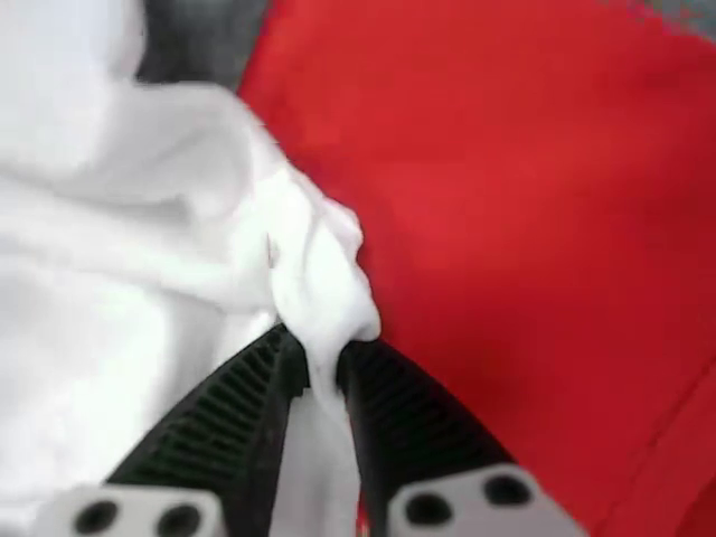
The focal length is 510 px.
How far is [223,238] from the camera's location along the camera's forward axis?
0.128 meters

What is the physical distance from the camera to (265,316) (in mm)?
137

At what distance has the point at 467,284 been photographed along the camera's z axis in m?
0.133

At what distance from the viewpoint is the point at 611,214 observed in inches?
5.00

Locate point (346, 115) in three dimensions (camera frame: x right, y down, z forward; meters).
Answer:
(-0.001, -0.034, 0.120)

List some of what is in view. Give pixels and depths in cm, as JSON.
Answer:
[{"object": "white shirt", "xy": [111, 225], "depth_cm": 12.4}, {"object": "red shirt", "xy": [505, 225], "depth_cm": 12.7}]

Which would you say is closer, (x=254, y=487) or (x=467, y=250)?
(x=254, y=487)

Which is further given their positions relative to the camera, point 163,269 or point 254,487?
point 163,269

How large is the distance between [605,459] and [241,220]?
5.02 inches

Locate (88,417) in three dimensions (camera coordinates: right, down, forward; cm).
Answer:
(-7.2, 4.3, 14.0)

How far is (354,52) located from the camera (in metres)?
0.113

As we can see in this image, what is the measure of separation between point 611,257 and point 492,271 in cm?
3.0

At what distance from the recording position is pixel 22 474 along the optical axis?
143mm

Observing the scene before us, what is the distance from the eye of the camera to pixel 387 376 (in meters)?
0.109

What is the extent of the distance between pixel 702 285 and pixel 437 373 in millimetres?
73

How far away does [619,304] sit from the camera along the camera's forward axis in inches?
5.33

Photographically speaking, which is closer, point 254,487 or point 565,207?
point 254,487

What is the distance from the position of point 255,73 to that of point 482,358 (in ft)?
0.309
